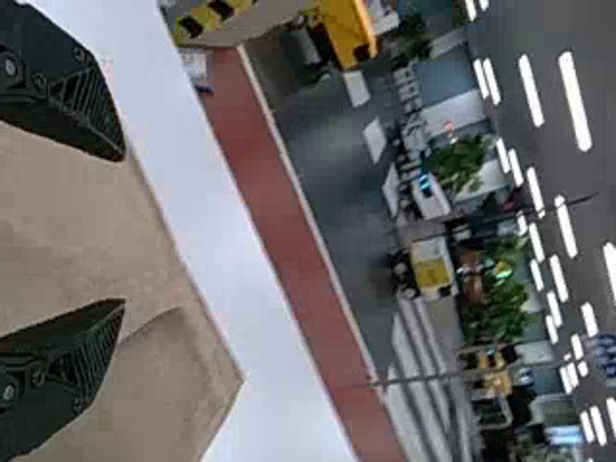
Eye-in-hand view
From the lens, the spot at (409, 224) is about 22.1 feet away.
From the lens, the spot at (326, 322) is about 9.9 feet away.
From the lens, the spot at (174, 218) is about 1.4 feet away.
